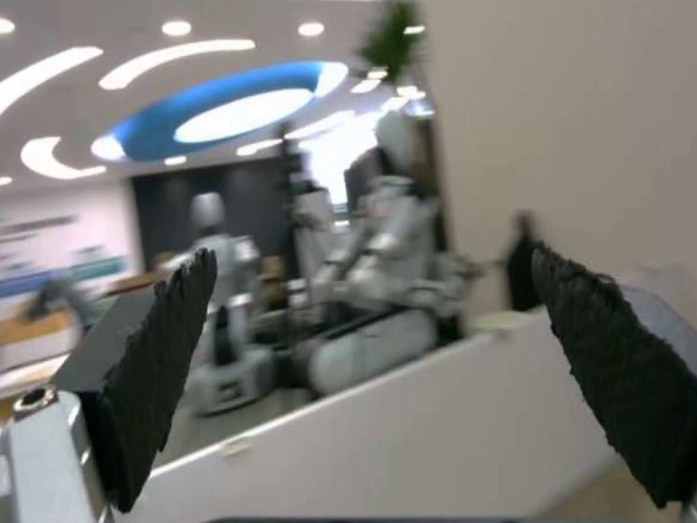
* **distance camera to the spot at (461,464):** 39 inches
* **dist the spot at (437,140) to the spot at (461,464):** 68 inches
* **the spot at (257,471) z-depth:** 31 inches
* **the spot at (438,406) camera depth:** 38 inches
* **the spot at (401,488) observed depth:** 36 inches
* **the spot at (437,140) depth:** 95 inches
* **distant one of the spot at (439,465), the spot at (528,152):** the spot at (528,152)
* **3D dist the spot at (439,465) to the spot at (257,471):** 18 inches
